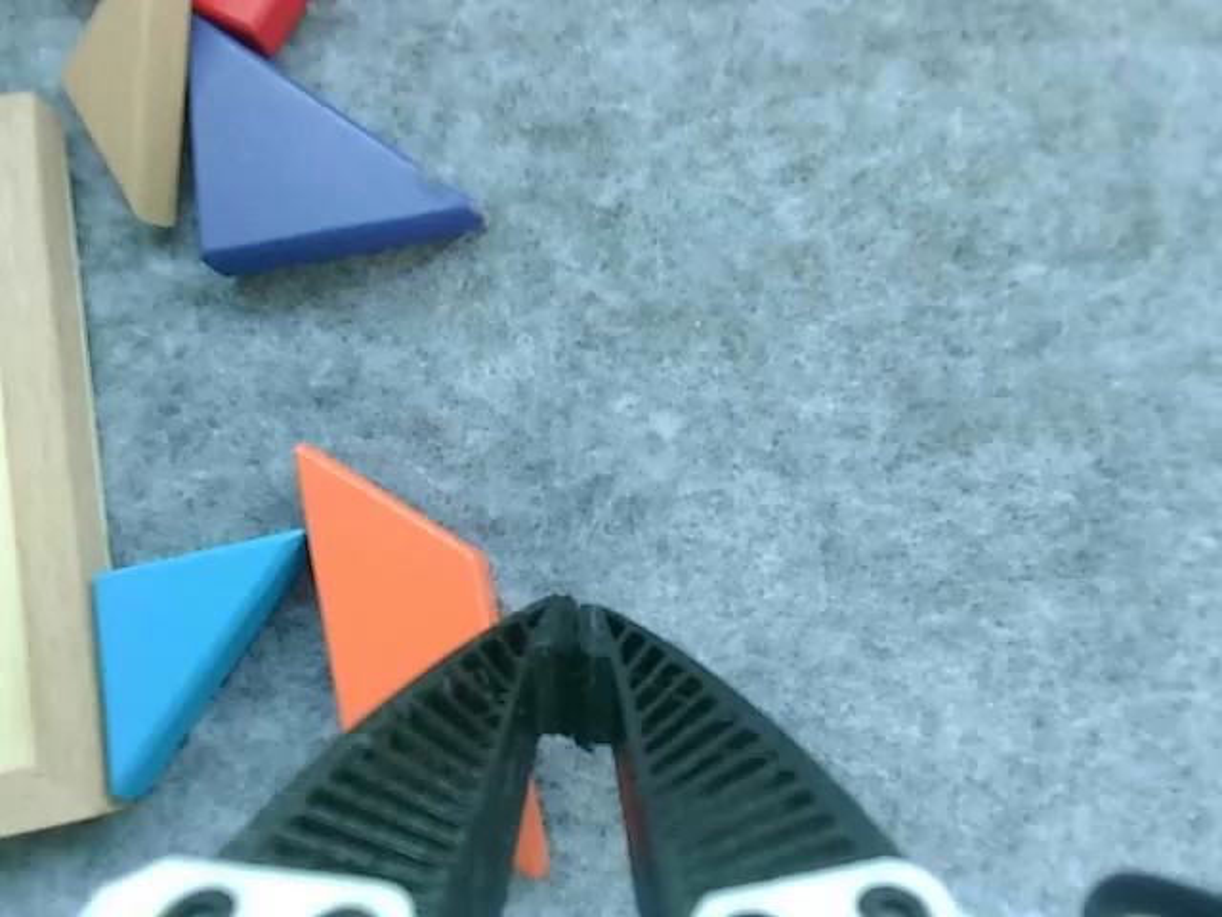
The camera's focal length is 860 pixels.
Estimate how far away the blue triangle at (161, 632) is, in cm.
12.9
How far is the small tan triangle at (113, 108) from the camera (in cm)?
15.2
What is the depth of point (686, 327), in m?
0.144
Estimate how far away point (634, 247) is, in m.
0.146
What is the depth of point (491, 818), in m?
0.090
